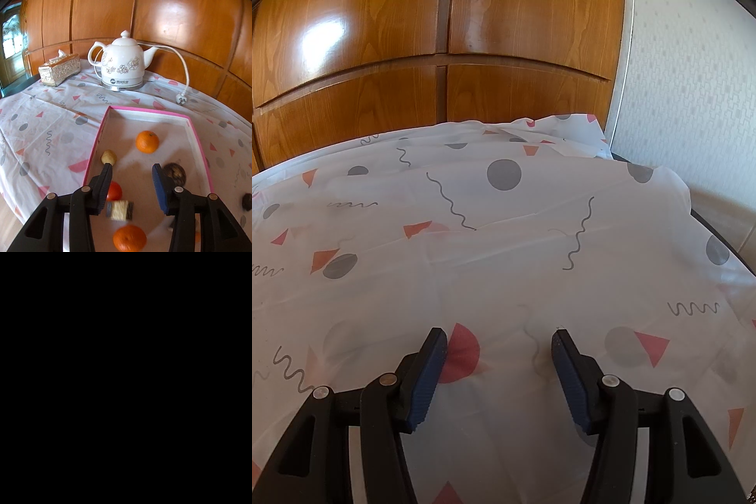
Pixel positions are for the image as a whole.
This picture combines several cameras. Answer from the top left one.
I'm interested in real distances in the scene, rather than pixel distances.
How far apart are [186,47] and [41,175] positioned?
0.535 m

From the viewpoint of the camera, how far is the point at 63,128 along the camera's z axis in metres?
0.240

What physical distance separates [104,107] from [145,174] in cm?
19.4

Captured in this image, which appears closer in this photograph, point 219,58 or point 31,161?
point 31,161

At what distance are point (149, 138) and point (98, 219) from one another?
144 millimetres

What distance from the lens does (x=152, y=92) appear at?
0.371 meters

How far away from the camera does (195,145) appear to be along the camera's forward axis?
20.0 cm

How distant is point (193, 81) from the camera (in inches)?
14.88

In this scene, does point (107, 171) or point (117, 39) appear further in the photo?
point (117, 39)

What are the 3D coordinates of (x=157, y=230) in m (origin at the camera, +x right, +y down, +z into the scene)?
(0.041, 0.139, 0.108)

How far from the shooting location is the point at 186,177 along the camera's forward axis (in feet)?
0.557

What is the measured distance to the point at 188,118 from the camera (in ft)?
0.796

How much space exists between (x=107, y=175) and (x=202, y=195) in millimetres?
165

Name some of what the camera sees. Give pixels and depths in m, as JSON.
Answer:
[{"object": "tray", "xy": [195, 137], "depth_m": 0.207}, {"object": "tomato", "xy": [114, 191], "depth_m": 0.132}, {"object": "spool", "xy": [120, 210], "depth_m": 0.109}]

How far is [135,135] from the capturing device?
230 mm

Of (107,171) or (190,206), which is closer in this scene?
(190,206)

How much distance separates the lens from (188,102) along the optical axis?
1.176 feet

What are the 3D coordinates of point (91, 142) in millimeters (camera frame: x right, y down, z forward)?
(-64, 30, 218)
